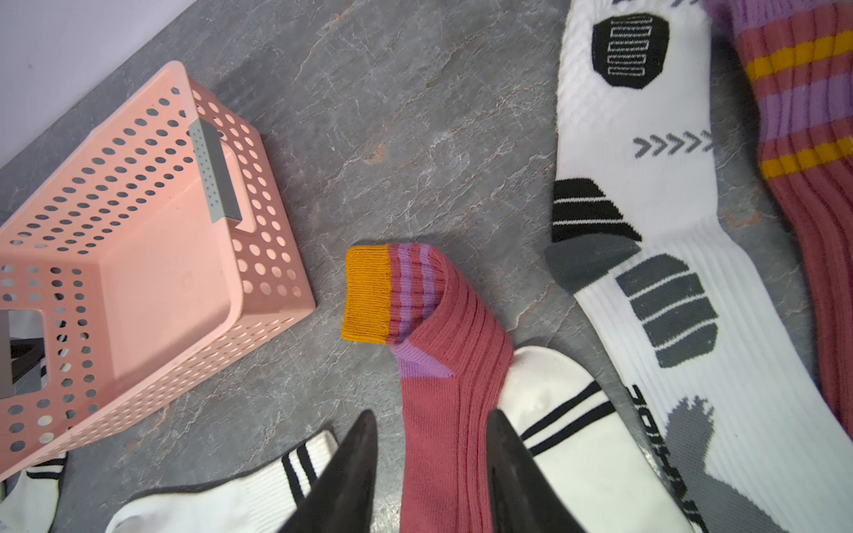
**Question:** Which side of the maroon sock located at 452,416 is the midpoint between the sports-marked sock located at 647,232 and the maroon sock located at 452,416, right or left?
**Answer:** Right.

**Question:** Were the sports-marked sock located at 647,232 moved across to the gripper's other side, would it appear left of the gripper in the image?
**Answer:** Yes.

